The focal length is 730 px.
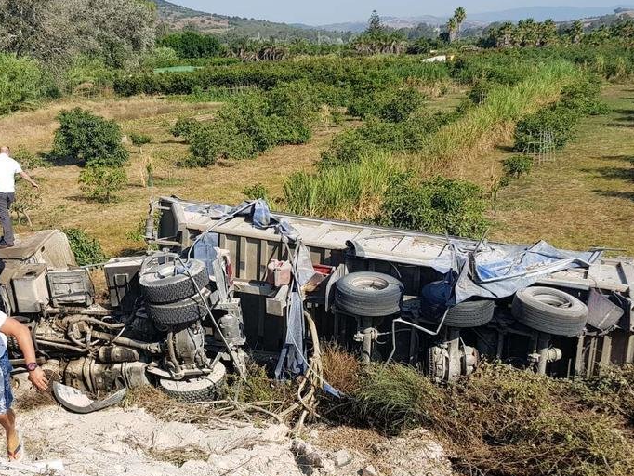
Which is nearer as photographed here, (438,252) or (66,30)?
(438,252)

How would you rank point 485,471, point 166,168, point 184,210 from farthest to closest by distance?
point 166,168 → point 184,210 → point 485,471

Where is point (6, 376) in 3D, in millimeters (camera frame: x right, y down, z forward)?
(-2405, 1078, 5637)

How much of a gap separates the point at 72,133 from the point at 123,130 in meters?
6.48

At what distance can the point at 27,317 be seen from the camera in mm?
7653

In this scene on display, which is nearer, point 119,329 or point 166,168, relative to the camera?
point 119,329

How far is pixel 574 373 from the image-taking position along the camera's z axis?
711 cm

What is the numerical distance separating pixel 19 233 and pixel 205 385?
368 inches

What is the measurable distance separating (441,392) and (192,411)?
2.35m

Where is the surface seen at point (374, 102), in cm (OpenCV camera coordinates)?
(235, -557, 3006)

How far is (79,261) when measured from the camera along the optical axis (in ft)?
36.0

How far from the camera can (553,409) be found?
6.19 meters

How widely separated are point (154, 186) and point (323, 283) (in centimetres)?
1207

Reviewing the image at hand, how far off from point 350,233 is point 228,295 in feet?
5.40

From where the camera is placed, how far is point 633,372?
6709 millimetres

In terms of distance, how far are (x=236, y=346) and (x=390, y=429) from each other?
183cm

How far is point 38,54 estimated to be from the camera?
39558 mm

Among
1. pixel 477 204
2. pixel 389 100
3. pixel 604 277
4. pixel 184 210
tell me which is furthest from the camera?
pixel 389 100

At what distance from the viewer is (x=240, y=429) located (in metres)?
6.76

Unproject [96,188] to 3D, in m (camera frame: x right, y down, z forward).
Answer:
(-5.51, -1.24, 18.10)

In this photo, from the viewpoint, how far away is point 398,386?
21.4 ft

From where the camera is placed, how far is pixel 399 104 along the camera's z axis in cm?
2764

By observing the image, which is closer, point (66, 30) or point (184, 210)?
point (184, 210)
